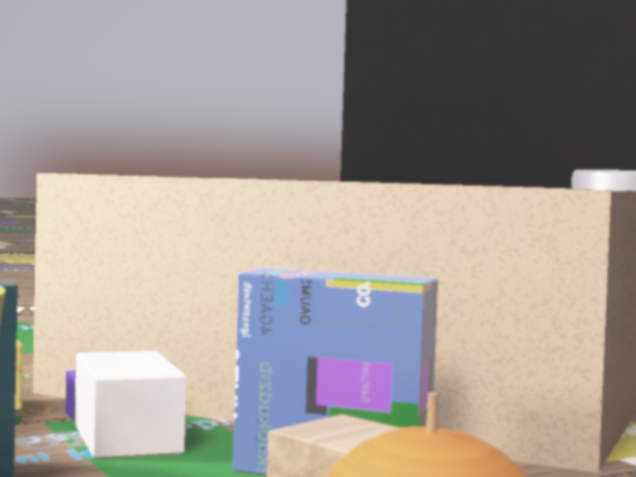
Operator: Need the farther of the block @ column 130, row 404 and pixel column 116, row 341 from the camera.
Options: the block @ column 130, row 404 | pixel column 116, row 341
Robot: pixel column 116, row 341
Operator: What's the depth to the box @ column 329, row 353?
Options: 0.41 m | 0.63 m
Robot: 0.41 m
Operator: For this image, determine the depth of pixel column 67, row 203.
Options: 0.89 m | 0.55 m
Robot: 0.55 m
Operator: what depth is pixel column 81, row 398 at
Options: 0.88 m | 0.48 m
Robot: 0.48 m
